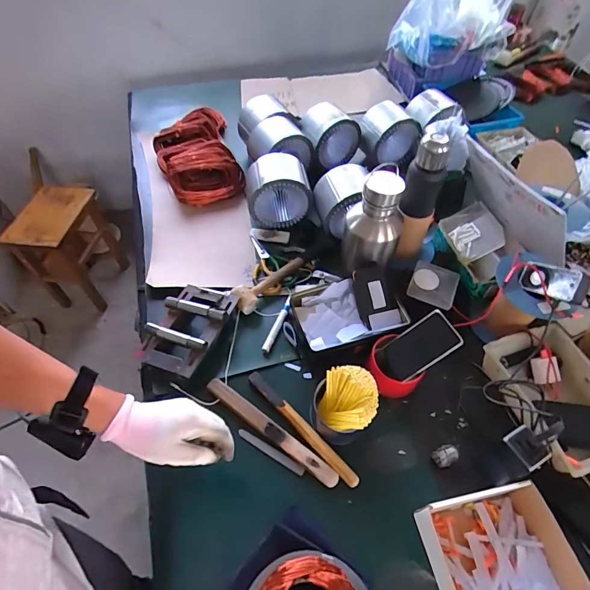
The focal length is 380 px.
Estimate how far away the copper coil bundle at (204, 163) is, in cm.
107.1
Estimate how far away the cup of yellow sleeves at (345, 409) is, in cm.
64.7
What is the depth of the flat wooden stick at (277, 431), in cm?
65.7
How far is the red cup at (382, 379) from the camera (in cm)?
71.1
